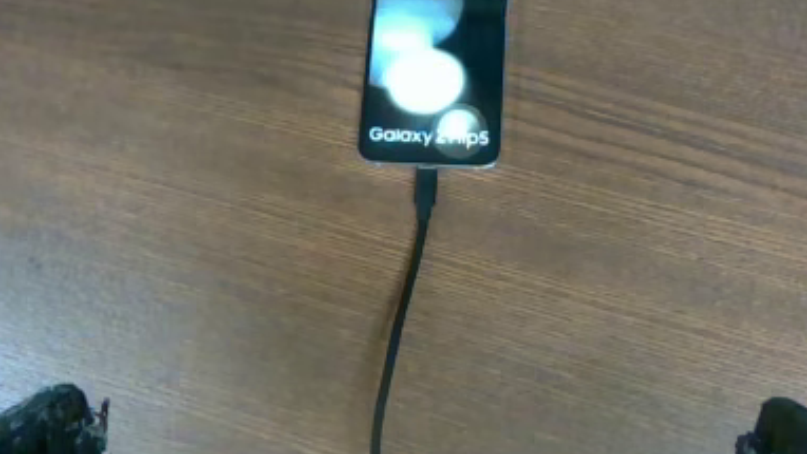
the phone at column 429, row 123 camera range (mm) ... 343
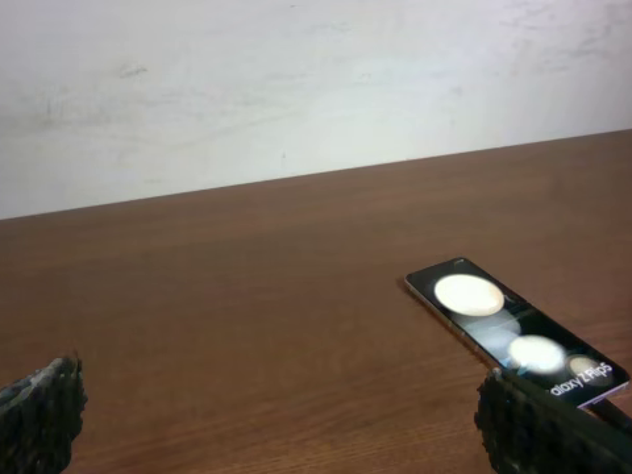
the phone camera range (mm) ... 328
